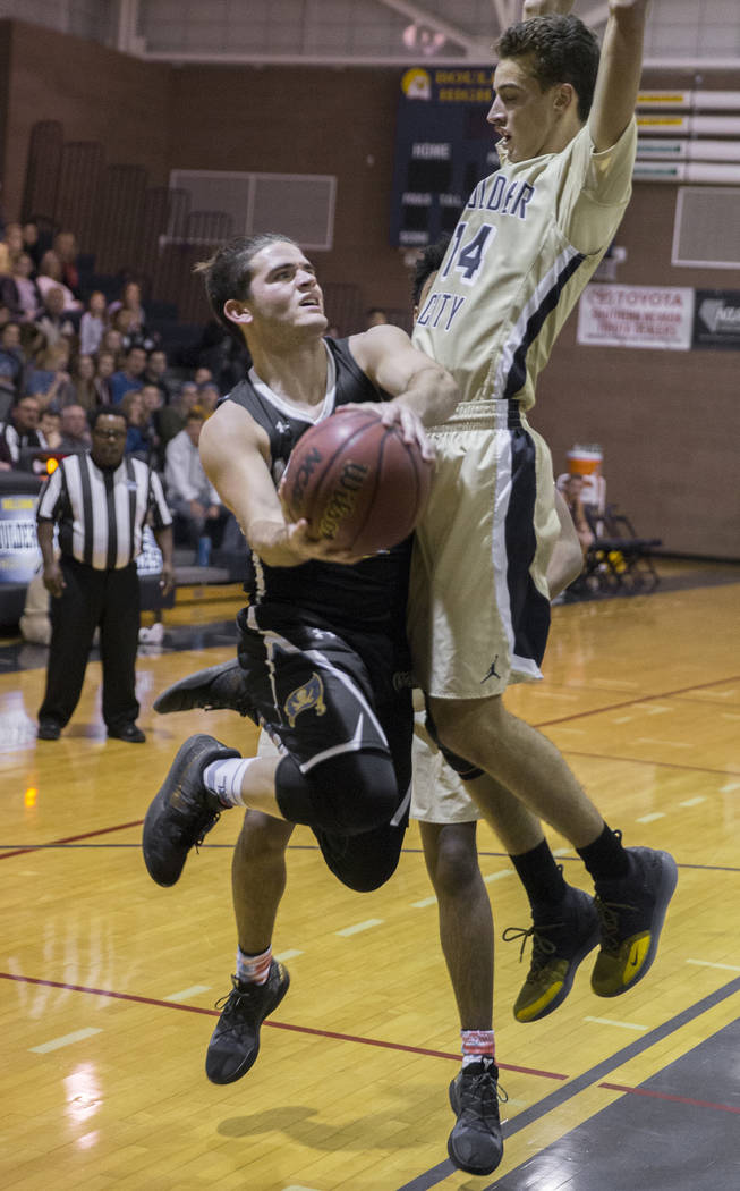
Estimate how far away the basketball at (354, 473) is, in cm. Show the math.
Edge pixels: (301, 436), (410, 535)
Physical size ≈ 26.1 cm
Apparent size = √((410 - 301)² + (535 - 436)²) = 147 px
Focal length ≈ 1590 px
Depth = focal length · physical size / apparent size = 1590 · 26.1 / 147 = 282.3 cm
